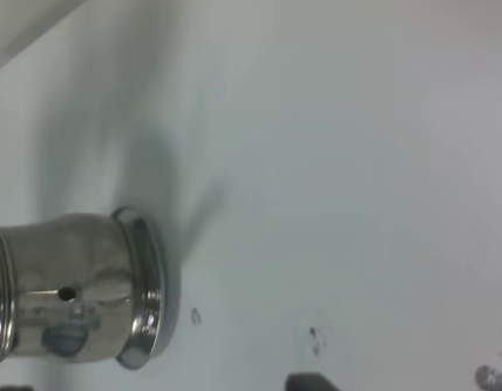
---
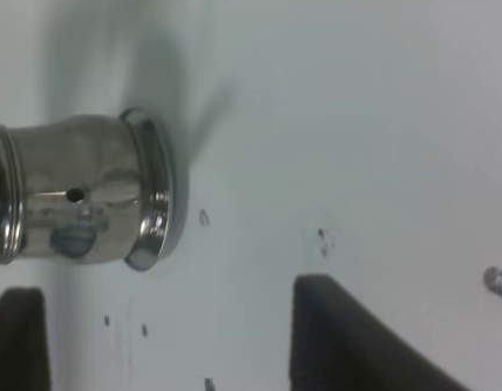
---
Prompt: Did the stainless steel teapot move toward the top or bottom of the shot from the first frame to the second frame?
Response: Top.

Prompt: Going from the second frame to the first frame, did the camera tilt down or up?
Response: Up.

